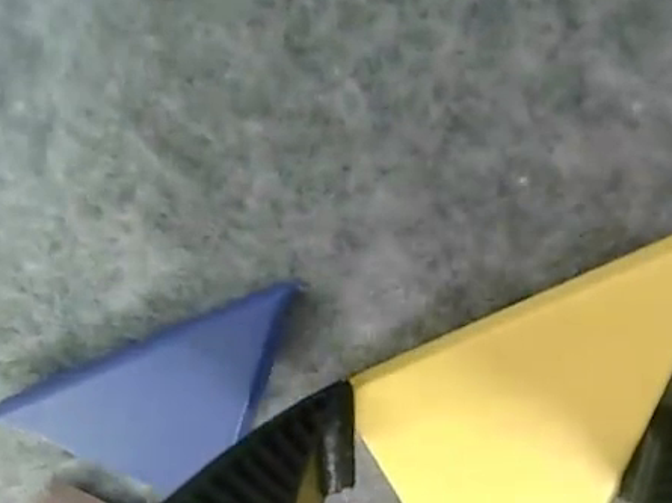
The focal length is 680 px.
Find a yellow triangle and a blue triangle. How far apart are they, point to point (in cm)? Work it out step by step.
Yellow triangle: pixel (503, 428), depth ≈ 11.4 cm
Blue triangle: pixel (160, 405), depth ≈ 12.6 cm
Gap in the image plane ≈ 6.1 cm
Depth gap = 12.6 - 11.4 = 1.2 cm
Total distance = √(gap in the image plane² + depth gap²) = √(6.1² + 1.2²) = 6.2 cm
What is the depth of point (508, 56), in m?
0.096
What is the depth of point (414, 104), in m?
0.102
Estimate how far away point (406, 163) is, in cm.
10.6
